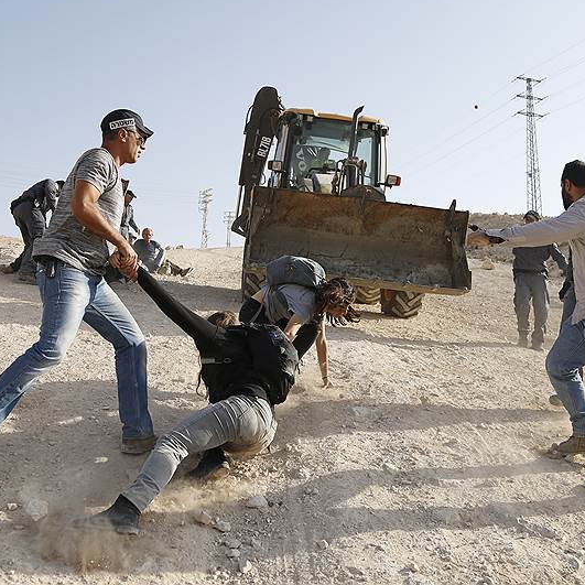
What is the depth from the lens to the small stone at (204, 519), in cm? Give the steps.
Opposite edges: (193, 515), (216, 520)
True size parallel to the image plane ≈ 10.5 cm
Apparent size = √((216 - 193)² + (520 - 515)²) = 24 px
Focal length ≈ 660 px
Distance = focal length · true size / apparent size = 660 · 10.5 / 24 = 288.8 cm
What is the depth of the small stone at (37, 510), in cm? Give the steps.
Opposite edges: (23, 507), (48, 507)
True size parallel to the image plane ≈ 10.8 cm
Apparent size = 48 - 23 = 25 px
Distance = focal length · true size / apparent size = 660 · 10.8 / 25 = 285.1 cm
